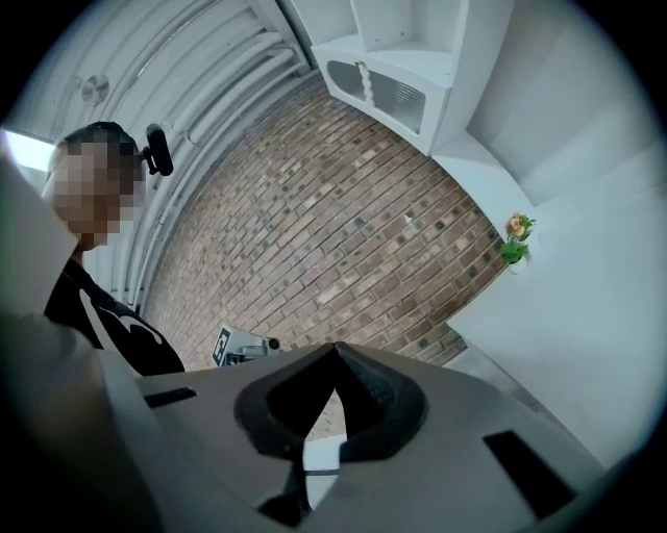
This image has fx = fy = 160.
- the point at x=473, y=301 depth value: 16.9 inches
- 3D distance between the point at x=473, y=301 and the point at x=389, y=133: 33.5 inches
- 3D distance between the point at x=348, y=175 and the point at x=258, y=247: 23.6 inches
- the point at x=405, y=268 / the point at x=381, y=260 distance: 4.1 inches
- deeper of the point at x=472, y=306 and the point at x=258, y=247: The point at x=258, y=247
- the point at x=389, y=133 depth estimate: 25.5 inches
- the point at x=348, y=175 distance from lens: 27.5 inches
